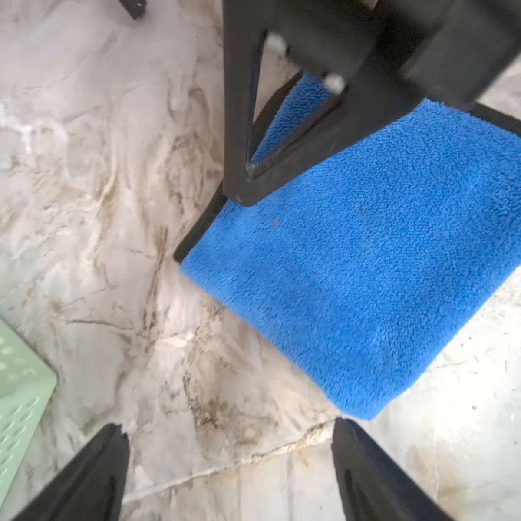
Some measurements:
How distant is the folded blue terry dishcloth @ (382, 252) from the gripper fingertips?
11.6 cm

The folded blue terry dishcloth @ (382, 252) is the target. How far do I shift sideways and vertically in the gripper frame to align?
8.0 cm right and 2.5 cm up

